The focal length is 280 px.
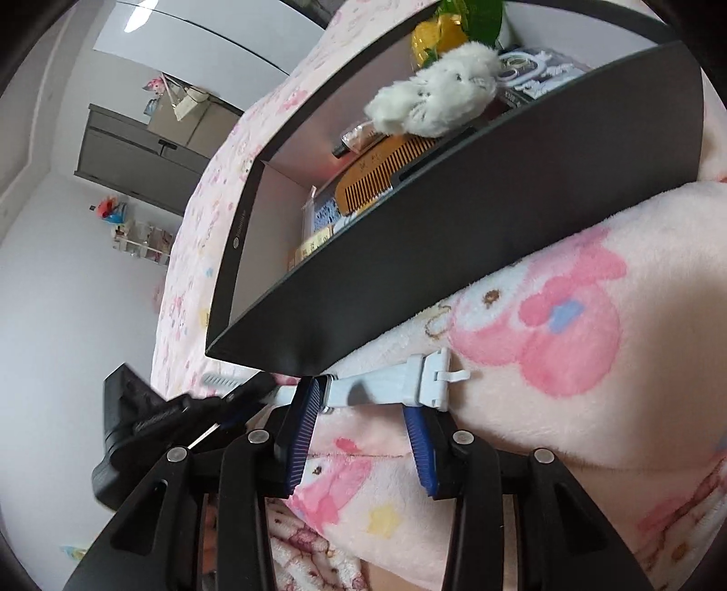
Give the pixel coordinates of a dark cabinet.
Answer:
(136, 159)

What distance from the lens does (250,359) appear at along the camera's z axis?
0.537 ft

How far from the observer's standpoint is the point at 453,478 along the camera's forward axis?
6.3cm

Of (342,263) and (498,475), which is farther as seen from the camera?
(342,263)

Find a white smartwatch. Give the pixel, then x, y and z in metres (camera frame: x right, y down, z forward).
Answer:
(386, 387), at (0.011, 0.032, 0.114)

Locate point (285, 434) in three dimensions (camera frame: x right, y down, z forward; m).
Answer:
(-0.023, 0.039, 0.080)

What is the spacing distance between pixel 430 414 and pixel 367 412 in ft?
0.18

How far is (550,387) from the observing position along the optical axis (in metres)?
0.07

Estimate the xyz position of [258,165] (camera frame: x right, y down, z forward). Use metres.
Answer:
(-0.112, -0.160, 0.265)

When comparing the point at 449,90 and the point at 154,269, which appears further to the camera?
the point at 154,269

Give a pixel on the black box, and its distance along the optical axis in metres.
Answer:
(454,254), 0.096 metres

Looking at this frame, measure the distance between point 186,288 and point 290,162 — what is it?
0.59 meters

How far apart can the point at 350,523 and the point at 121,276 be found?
9.017 ft

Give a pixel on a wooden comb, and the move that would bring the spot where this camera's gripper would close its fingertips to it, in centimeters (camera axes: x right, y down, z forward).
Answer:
(376,177), offset (1.1, -13.5, 6.2)

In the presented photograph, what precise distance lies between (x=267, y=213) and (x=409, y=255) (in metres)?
0.20

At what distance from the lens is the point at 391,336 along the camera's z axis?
137mm

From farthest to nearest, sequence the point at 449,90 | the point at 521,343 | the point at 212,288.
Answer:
the point at 212,288
the point at 449,90
the point at 521,343

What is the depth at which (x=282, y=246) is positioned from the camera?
245 millimetres

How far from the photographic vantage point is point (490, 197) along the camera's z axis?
74 millimetres

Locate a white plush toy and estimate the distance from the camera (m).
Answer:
(435, 100), 0.123 m

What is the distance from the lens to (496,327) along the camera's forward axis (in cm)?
8.9

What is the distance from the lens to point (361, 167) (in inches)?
8.01
